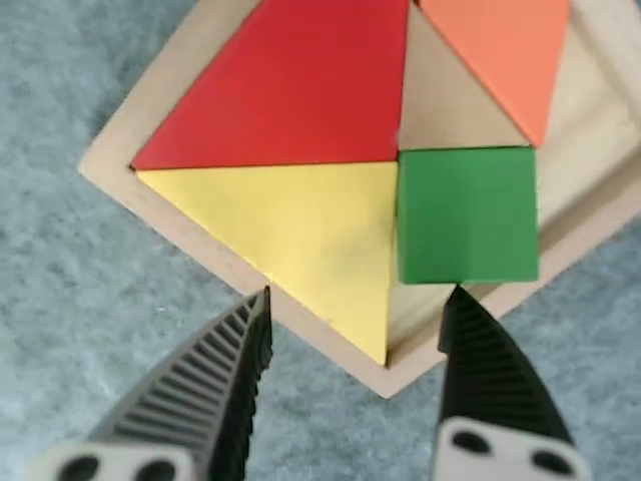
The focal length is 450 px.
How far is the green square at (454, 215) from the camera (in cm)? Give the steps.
Physical span ≈ 3.2 cm
Endpoints: (397, 218), (534, 213)
Span in pixels = √((534 − 397)² + (218 − 213)²) = 137 px
Depth = focal length × physical span / span in pixels = 450 × 3.2 / 137 = 10.5 cm
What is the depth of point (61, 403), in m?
0.169
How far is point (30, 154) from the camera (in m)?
0.126
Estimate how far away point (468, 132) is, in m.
0.107
